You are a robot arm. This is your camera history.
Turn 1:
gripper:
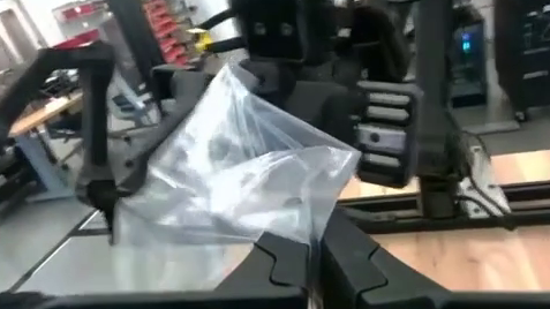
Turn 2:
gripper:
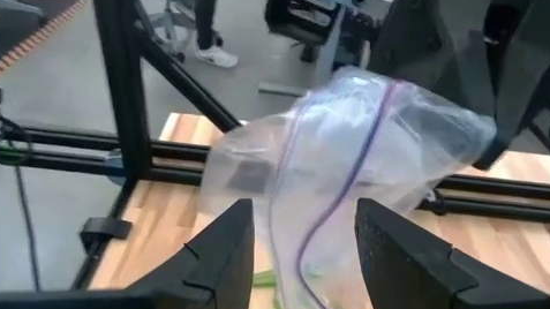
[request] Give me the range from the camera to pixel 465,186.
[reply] 2.0 feet
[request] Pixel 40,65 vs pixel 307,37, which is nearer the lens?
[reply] pixel 307,37
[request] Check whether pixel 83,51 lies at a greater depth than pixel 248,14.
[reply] no
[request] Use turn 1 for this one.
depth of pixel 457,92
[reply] 7.6 feet
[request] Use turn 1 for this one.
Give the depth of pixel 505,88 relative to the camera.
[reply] 6.9 feet
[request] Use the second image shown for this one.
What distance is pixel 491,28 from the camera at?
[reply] 0.5 feet
